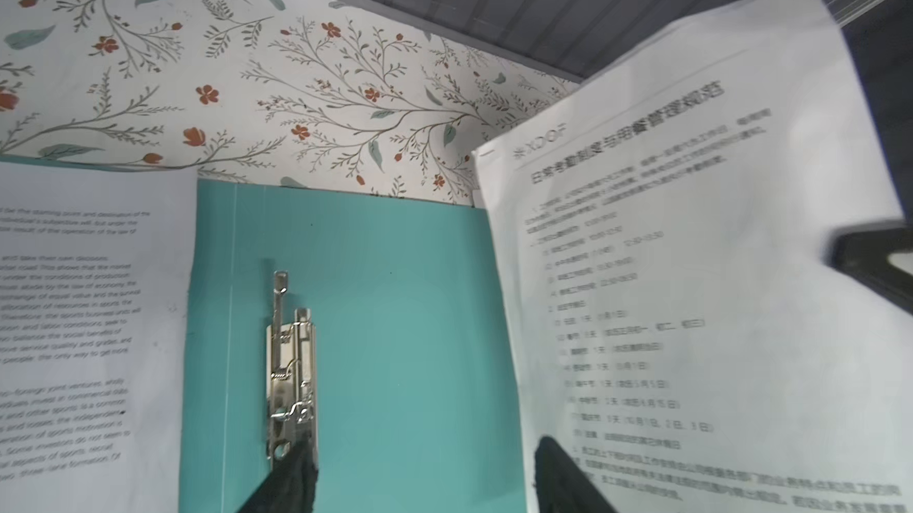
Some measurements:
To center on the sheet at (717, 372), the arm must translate right.
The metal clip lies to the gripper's left.
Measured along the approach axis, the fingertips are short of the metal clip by 5.3 in.
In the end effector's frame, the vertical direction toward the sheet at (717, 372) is down.
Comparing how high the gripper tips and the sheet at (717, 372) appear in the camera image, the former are lower.
